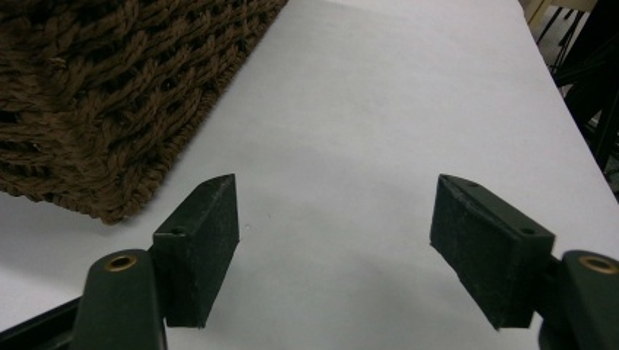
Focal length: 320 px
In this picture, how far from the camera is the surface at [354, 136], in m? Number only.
0.187
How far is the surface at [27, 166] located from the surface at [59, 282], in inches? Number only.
1.8
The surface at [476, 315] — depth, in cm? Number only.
12.5
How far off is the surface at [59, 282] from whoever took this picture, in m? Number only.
0.118
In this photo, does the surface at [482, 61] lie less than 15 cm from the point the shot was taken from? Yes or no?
no
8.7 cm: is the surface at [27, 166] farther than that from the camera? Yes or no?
yes
